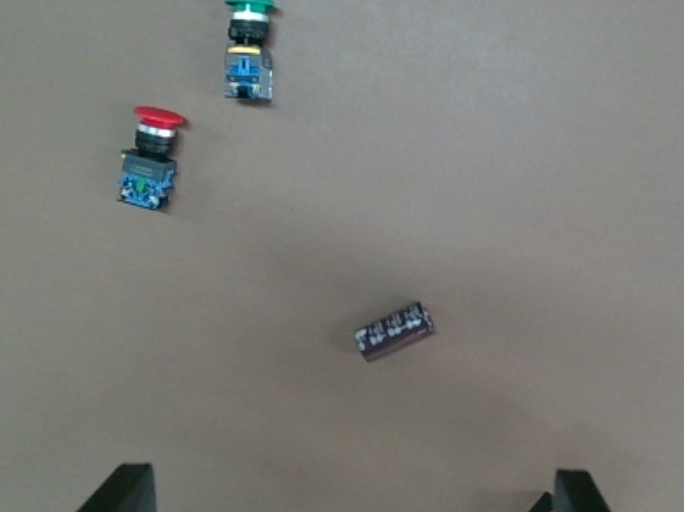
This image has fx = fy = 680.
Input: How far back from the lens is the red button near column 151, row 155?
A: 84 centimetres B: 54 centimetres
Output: B
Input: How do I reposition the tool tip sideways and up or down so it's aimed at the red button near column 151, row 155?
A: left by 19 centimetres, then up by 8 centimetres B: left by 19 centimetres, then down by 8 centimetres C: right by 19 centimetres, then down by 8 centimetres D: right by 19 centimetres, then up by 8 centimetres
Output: A
